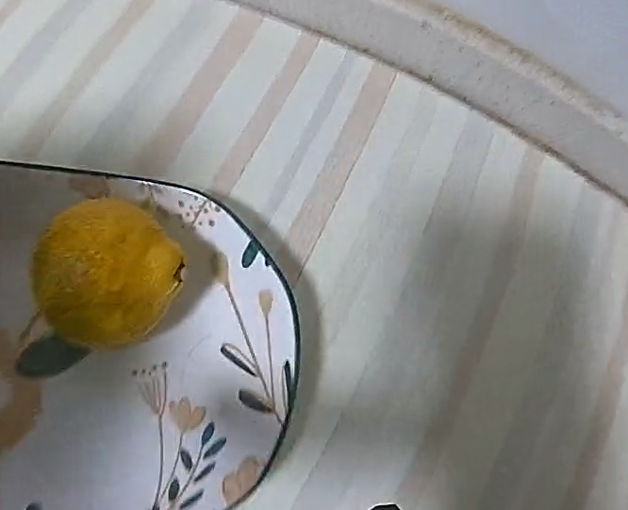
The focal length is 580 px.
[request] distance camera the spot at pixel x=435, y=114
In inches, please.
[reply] Around 12.4 inches
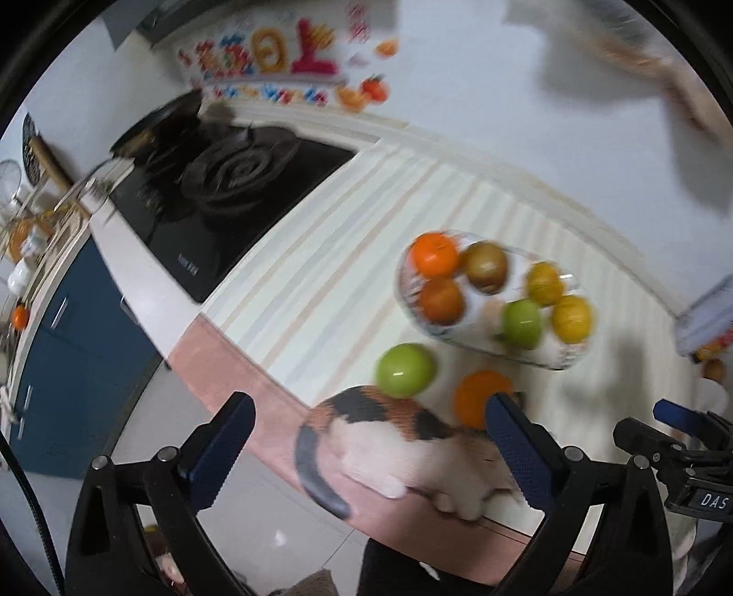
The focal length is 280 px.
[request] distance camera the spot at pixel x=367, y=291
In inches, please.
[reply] Around 14.1 inches
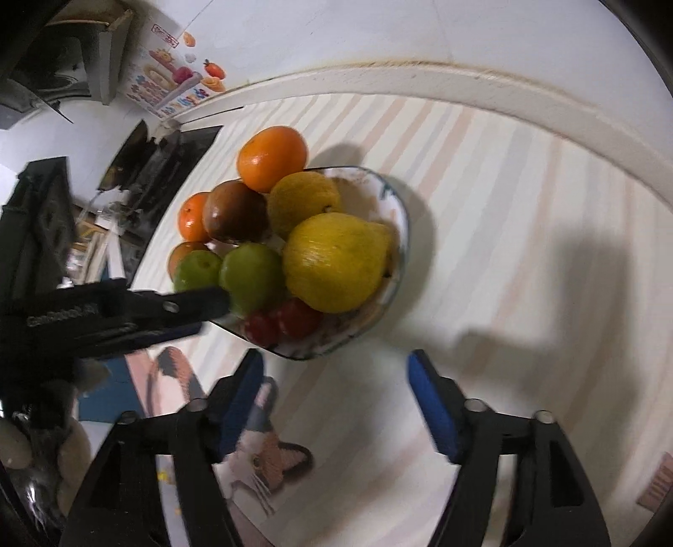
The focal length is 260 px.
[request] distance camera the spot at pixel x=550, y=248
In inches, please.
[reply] Around 5.3 inches
